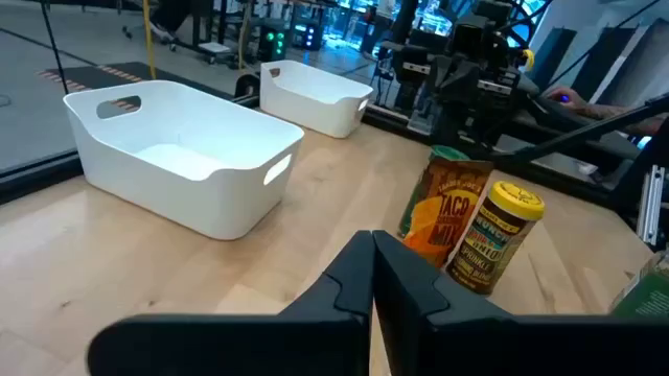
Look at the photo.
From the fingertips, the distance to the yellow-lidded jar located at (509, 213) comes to 8.9 inches.
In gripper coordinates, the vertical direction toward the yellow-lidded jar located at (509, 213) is down.
